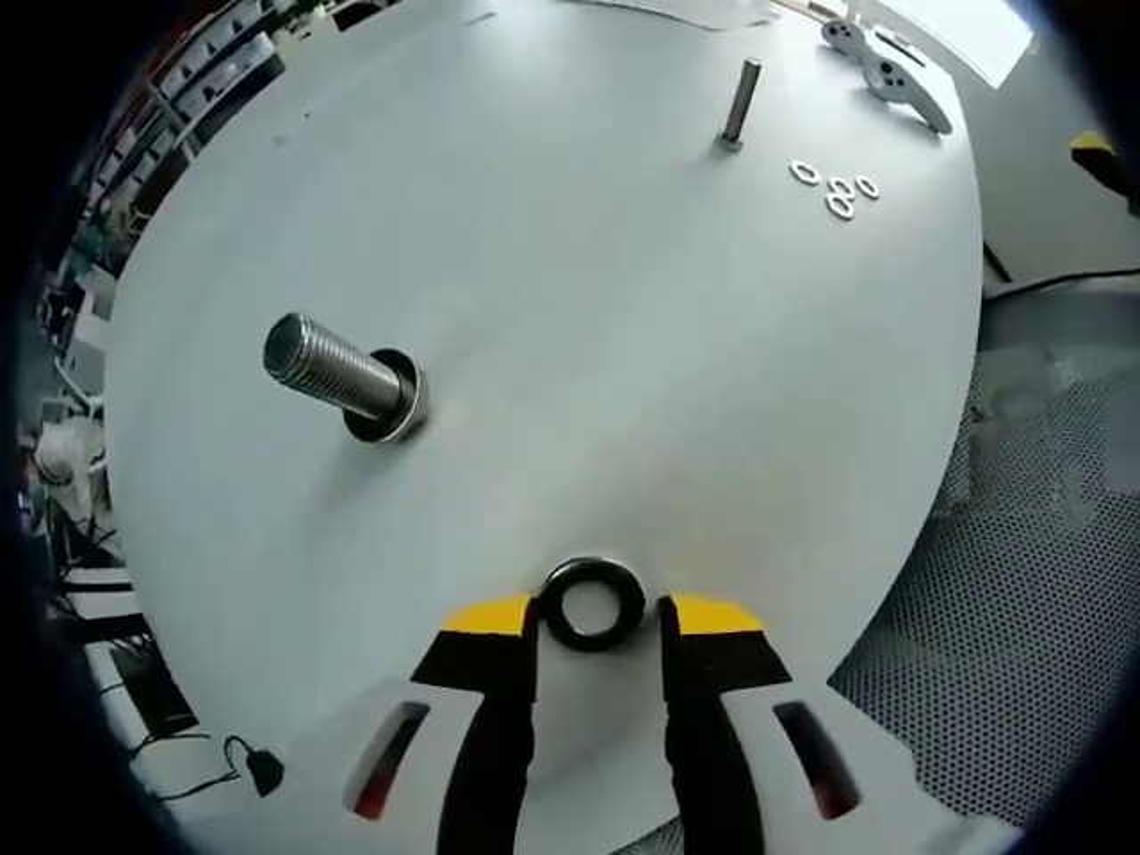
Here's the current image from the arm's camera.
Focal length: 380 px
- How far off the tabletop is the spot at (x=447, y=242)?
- 0 mm
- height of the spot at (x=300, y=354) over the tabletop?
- 65 mm
